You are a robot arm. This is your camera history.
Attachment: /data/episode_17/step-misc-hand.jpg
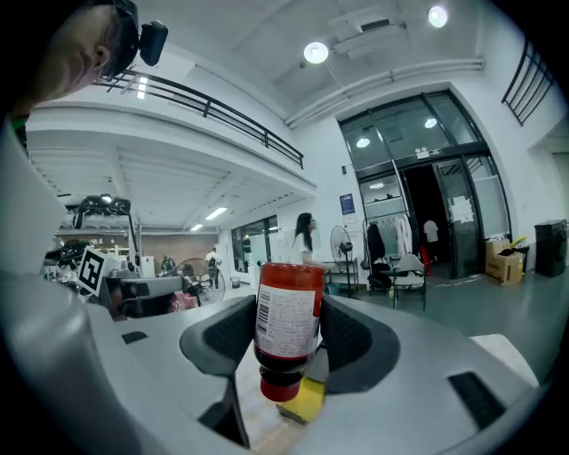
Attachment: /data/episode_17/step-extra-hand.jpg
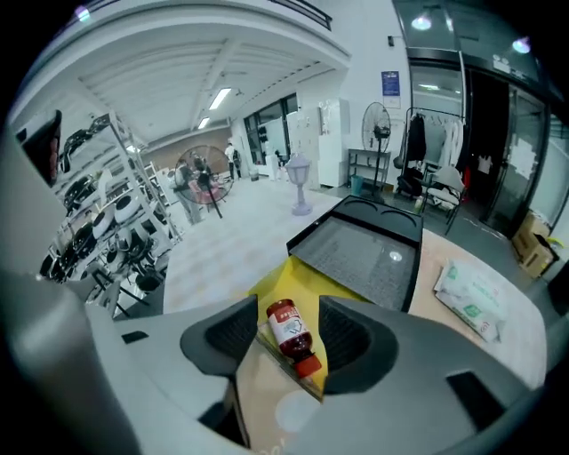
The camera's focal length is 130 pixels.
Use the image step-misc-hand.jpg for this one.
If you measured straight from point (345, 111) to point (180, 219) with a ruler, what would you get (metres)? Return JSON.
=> {"result_m": 6.7}
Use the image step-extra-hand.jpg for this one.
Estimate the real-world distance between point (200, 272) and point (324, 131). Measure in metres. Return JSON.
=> {"result_m": 3.1}
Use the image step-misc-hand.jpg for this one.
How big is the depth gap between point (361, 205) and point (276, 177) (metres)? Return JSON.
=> {"result_m": 0.5}
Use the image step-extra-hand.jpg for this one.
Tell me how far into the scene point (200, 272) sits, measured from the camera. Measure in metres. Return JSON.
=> {"result_m": 0.4}
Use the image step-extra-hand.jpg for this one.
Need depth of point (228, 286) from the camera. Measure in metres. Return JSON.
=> {"result_m": 0.3}
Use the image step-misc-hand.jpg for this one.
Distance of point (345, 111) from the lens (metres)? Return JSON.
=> {"result_m": 2.9}
